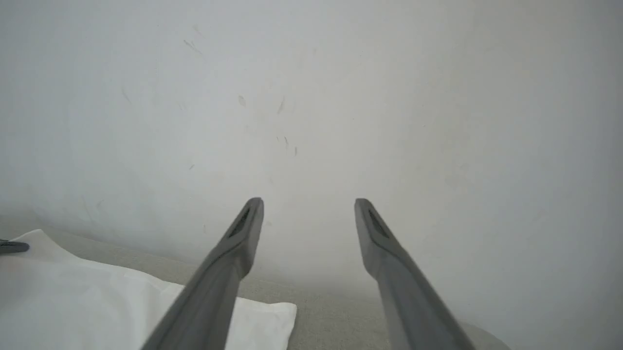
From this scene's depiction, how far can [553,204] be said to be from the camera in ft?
1.183

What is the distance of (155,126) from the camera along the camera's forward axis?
386mm

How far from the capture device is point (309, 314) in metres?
0.321

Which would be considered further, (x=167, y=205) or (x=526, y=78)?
(x=167, y=205)

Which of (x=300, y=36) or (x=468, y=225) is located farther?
(x=468, y=225)

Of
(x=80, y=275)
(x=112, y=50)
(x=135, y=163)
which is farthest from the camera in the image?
(x=135, y=163)

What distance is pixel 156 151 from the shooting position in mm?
402

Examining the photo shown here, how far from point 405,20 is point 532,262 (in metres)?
0.456

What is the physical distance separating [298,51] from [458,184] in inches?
12.22

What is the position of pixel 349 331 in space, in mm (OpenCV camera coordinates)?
(52, 207, 310)

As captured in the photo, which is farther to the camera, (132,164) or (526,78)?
(132,164)

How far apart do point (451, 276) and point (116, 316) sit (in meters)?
0.507

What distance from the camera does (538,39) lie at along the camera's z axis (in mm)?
287

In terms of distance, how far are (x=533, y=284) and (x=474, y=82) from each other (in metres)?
0.392

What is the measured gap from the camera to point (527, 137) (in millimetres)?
330

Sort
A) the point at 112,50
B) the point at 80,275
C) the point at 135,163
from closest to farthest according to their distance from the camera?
the point at 80,275 → the point at 112,50 → the point at 135,163

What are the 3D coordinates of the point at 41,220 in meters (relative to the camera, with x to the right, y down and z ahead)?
(-0.579, 0.100, 0.487)

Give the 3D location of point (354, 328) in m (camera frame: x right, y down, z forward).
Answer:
(0.060, 0.207, 0.315)

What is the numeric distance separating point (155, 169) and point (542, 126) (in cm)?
61.1

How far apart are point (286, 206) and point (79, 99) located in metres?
0.392

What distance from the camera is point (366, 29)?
0.306 meters

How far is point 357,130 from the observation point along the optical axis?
0.354 meters

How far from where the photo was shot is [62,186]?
452 mm
